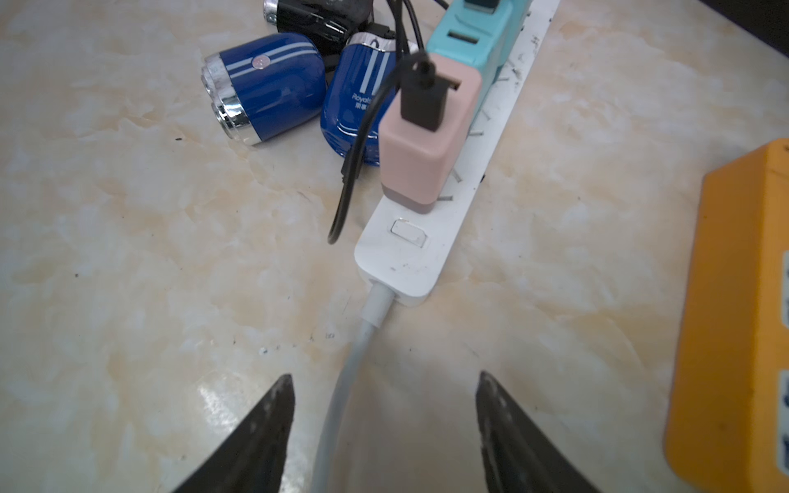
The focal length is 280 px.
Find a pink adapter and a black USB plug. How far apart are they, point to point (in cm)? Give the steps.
Pink adapter: at (420, 141), depth ≈ 9.2 cm
Black USB plug: at (424, 100), depth ≈ 8.3 cm
Difference across the image ≈ 0.9 cm
Depth difference = 9.2 - 8.3 = 0.9 cm
Distance = √(difference across the image² + depth difference²) = √(0.9² + 0.9²) = 1.3 cm
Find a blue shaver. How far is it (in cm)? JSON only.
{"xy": [354, 110], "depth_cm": 15.1}
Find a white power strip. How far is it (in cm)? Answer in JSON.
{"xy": [401, 260], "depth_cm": 12.5}
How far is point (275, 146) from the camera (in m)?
0.18
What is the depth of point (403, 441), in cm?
12.3
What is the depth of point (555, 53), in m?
0.20
